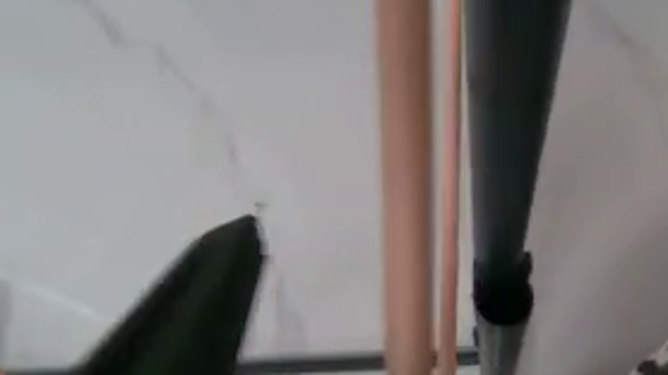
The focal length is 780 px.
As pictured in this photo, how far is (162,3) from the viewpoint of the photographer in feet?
4.187

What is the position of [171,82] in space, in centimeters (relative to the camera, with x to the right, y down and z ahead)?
(-23.0, -15.1, 123.0)

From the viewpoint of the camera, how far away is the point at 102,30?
1.277m

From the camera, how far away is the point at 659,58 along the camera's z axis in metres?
1.106

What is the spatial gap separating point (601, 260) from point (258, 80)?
22.35 inches

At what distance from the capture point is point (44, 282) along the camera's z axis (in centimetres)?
116.2

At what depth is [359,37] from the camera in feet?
3.943

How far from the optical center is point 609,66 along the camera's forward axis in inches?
44.01

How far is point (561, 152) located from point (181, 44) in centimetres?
59.0

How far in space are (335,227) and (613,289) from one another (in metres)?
0.398

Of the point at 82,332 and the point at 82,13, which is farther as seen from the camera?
the point at 82,13

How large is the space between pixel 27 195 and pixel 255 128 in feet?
1.104

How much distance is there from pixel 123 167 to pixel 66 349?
268mm

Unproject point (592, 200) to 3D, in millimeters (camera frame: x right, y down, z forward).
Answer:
(365, 17, 1060)

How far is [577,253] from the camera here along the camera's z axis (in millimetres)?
1040

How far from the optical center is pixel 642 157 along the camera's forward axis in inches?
41.94

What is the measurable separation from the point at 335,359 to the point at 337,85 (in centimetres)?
40.4

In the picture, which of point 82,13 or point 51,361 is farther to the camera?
point 82,13

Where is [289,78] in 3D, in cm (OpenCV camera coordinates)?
(-5.9, -15.9, 120.1)

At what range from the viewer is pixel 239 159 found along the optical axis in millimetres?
1172
